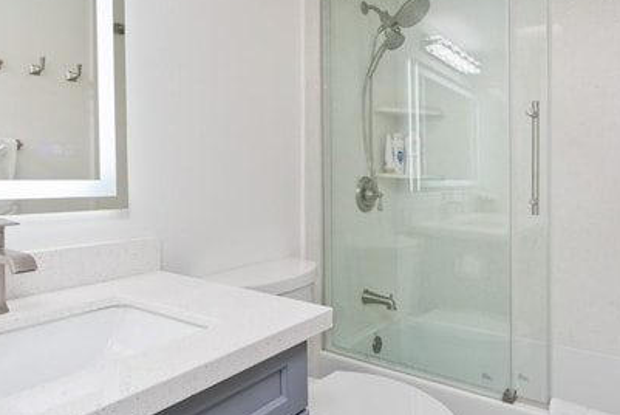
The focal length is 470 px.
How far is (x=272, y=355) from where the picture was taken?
0.91 m

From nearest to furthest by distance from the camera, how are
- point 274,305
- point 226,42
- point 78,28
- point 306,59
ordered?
1. point 274,305
2. point 78,28
3. point 226,42
4. point 306,59

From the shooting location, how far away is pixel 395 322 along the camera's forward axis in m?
2.17

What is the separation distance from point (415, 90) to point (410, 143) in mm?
242

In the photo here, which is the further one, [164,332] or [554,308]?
[554,308]

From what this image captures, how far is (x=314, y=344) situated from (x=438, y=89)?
3.97 ft

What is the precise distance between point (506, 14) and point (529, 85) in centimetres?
29

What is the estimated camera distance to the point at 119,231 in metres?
1.39

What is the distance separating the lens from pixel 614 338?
2197mm

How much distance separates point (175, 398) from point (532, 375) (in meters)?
1.47

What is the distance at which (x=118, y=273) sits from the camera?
133 centimetres

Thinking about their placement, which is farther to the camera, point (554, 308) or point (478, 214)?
point (554, 308)

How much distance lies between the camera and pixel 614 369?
2122mm

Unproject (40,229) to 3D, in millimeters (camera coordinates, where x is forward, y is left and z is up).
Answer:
(1213, 638, -47)

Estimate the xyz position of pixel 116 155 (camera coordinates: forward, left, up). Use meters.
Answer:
(1.35, 0.53, 0.15)

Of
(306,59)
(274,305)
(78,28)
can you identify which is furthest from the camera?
(306,59)

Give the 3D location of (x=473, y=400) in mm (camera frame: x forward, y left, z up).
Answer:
(1732, -595, -686)

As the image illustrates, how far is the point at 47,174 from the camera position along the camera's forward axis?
1.22m

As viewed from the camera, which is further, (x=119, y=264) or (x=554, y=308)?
(x=554, y=308)

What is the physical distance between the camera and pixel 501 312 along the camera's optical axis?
1.89m

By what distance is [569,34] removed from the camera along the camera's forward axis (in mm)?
2192

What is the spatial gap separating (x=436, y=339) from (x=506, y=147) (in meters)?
0.87

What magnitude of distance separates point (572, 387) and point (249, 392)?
1908 mm
